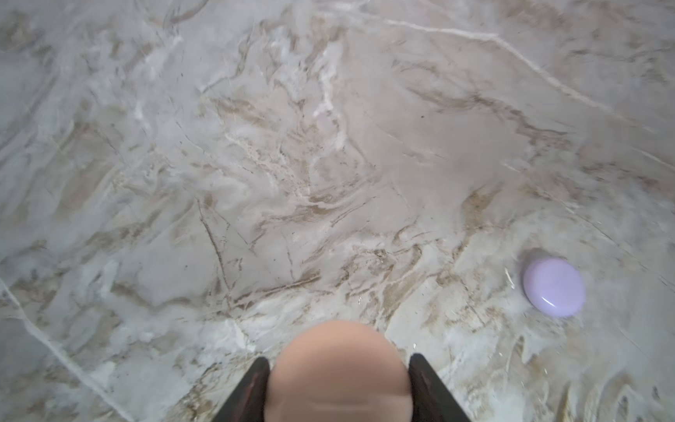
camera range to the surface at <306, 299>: 23 cm
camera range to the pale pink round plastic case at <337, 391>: 7 cm
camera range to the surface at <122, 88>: 30 cm
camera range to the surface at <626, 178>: 29 cm
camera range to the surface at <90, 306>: 22 cm
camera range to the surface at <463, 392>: 21 cm
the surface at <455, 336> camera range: 23 cm
